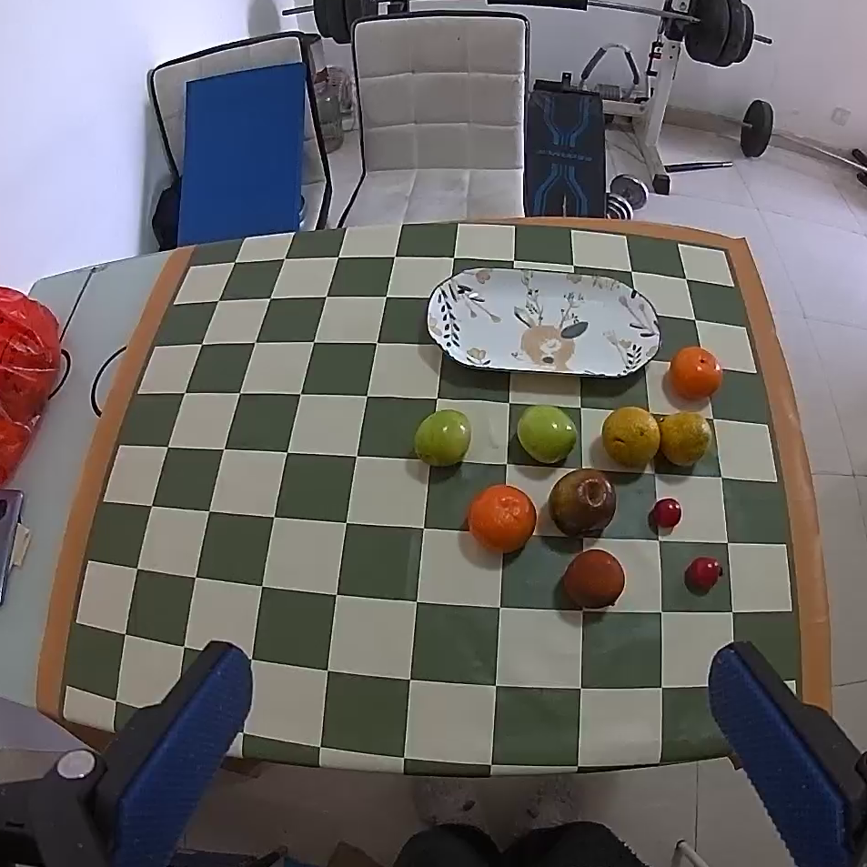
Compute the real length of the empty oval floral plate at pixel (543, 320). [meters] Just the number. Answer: 0.284
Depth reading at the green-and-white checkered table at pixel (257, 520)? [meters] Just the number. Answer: 0.558
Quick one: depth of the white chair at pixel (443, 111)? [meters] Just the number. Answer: 1.113
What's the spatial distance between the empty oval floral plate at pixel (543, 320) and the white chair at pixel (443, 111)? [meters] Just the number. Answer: 0.839
